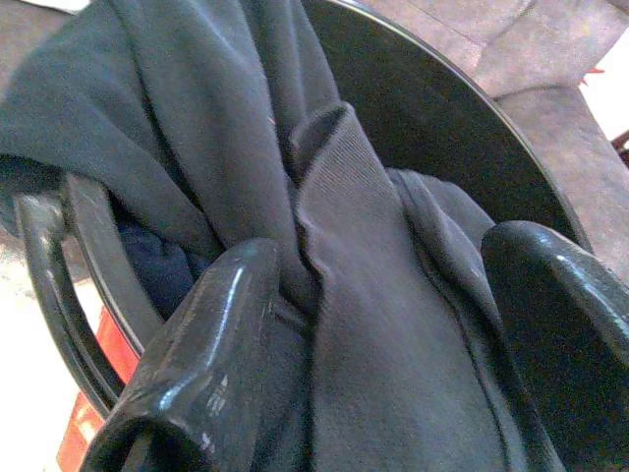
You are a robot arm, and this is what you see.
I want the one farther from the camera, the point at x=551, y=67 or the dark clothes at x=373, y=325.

The point at x=551, y=67.

